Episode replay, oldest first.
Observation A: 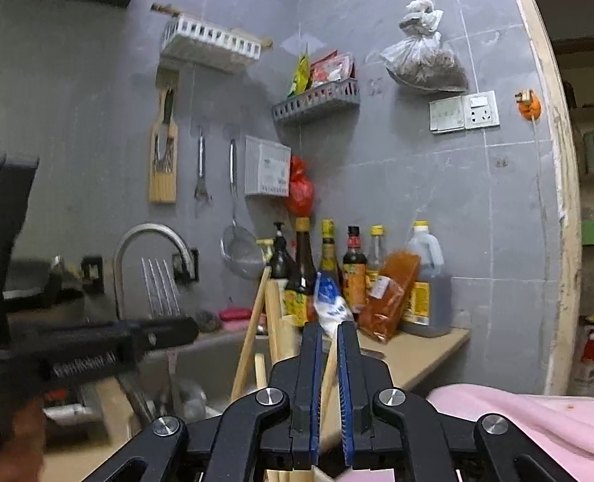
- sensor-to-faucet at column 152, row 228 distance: 54 cm.
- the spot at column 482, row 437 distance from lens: 6 cm.
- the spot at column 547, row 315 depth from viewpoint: 55 cm.
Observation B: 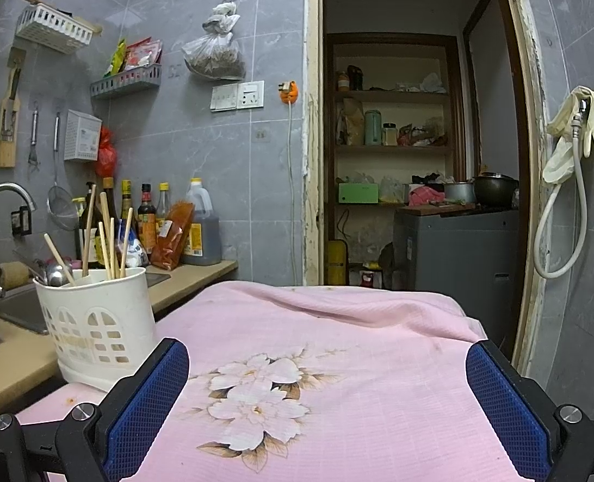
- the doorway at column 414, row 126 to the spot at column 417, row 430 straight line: 218 cm.
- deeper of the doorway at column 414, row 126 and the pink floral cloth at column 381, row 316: The doorway.
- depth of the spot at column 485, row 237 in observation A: 65 cm.
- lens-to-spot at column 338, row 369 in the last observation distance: 36 cm.
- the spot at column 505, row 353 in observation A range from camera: 61 cm.
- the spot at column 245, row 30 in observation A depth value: 90 cm.
